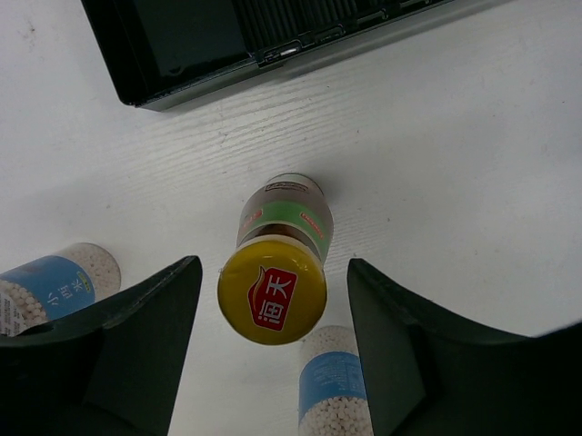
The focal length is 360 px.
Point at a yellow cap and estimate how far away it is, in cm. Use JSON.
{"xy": [271, 282], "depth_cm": 10.2}
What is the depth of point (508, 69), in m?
0.262
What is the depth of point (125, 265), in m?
0.304
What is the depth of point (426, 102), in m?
0.269
